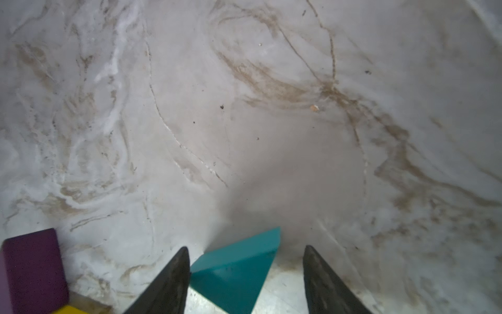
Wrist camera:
sideways move needed to align with the teal wedge at pixel (236, 272)? 0.6 centimetres left, approximately.
